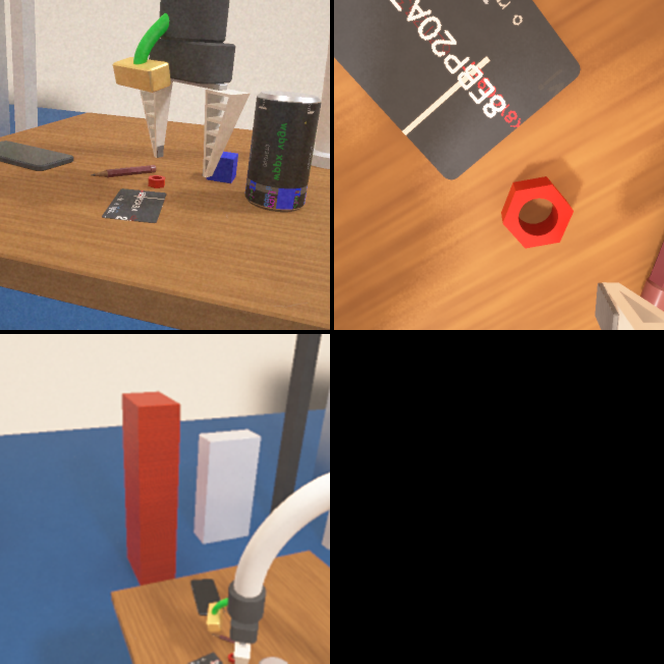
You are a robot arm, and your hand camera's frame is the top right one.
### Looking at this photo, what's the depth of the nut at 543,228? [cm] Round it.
12 cm.

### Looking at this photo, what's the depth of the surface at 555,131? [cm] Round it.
12 cm.

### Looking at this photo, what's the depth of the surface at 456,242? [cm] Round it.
13 cm.

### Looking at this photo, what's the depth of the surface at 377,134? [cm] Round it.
12 cm.

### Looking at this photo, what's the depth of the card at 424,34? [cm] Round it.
11 cm.

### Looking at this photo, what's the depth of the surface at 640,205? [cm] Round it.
13 cm.

